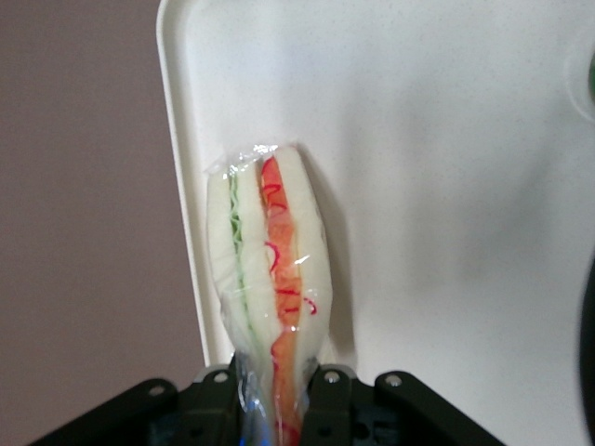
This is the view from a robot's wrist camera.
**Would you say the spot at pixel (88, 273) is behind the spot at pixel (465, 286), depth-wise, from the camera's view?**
Yes.

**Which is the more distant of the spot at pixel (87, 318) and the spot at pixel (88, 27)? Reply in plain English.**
That's the spot at pixel (87, 318).

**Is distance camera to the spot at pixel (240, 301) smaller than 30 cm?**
Yes.

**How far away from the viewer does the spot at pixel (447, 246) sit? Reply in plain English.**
It's roughly 19.1 cm from the lens.

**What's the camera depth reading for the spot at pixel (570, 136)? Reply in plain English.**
Its depth is about 16.7 cm.

